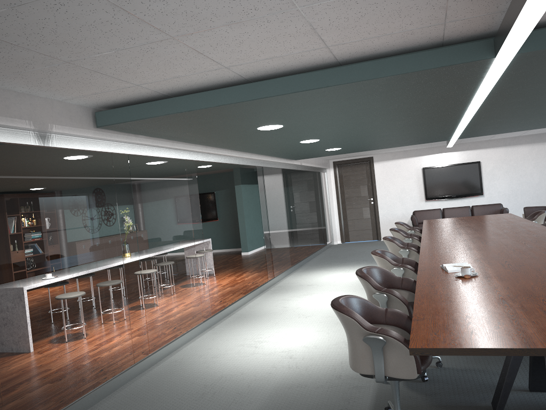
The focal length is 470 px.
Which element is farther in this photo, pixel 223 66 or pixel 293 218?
pixel 293 218

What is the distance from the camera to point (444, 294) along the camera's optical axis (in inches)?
108

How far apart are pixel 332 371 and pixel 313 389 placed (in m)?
0.34

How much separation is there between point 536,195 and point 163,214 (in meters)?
9.50

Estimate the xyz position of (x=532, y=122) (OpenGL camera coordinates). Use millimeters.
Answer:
(3595, 1145, -6553)

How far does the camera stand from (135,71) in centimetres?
280

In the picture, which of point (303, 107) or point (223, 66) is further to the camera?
point (303, 107)

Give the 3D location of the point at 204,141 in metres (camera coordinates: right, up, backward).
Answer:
(-0.73, 0.67, -5.05)

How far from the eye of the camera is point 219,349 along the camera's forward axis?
14.6 feet

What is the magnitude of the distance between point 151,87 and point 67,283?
1.49 metres

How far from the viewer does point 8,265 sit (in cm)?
289

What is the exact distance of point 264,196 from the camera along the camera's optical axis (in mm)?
7517

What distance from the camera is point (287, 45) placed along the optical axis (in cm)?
262

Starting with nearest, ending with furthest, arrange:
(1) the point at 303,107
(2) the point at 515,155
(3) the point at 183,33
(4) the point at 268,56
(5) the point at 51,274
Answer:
(3) the point at 183,33, (4) the point at 268,56, (5) the point at 51,274, (1) the point at 303,107, (2) the point at 515,155

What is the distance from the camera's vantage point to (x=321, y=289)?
265 inches

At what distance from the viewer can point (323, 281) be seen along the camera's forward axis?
7286 mm

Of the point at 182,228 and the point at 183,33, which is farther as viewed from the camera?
the point at 182,228

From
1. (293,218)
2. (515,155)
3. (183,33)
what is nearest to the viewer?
(183,33)

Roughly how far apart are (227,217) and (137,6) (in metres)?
11.5

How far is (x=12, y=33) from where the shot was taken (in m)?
2.06

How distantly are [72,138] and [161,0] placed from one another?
193 cm

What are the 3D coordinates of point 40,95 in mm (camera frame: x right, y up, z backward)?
(-1527, 720, -3117)

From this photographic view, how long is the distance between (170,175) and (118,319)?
1592mm
